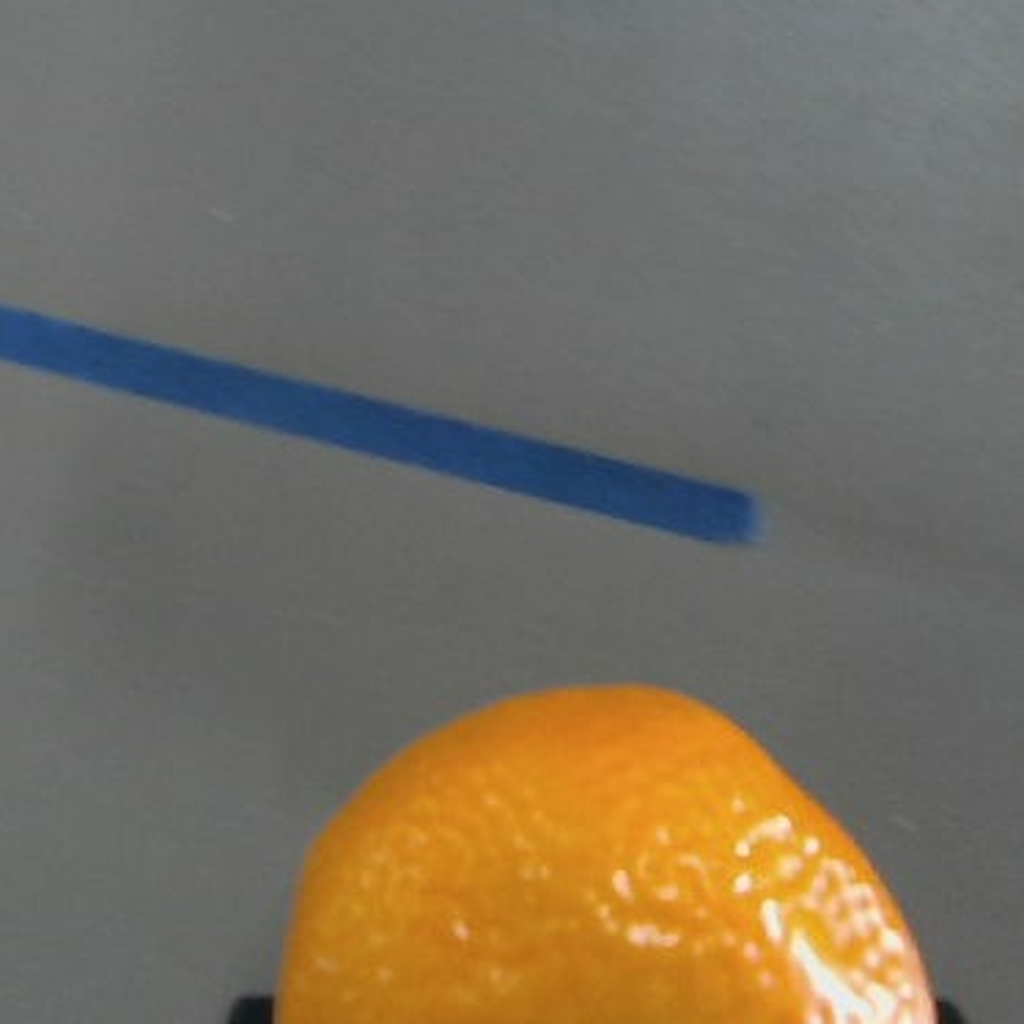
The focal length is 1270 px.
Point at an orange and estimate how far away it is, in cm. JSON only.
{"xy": [580, 857], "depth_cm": 14.2}
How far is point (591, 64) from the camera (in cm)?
23.6
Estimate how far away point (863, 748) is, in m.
0.21
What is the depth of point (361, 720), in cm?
21.6
